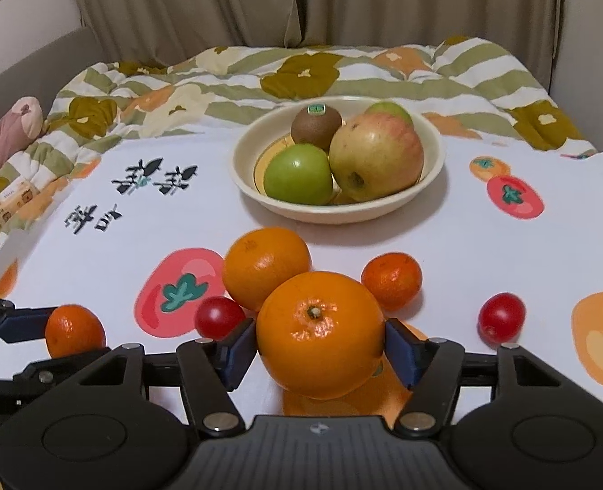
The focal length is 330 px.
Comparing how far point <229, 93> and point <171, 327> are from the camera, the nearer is point <171, 327>.
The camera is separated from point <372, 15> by 105.1 cm.
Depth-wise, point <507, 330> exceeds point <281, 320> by 4.1 cm.
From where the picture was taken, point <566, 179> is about 26.7 cm away.
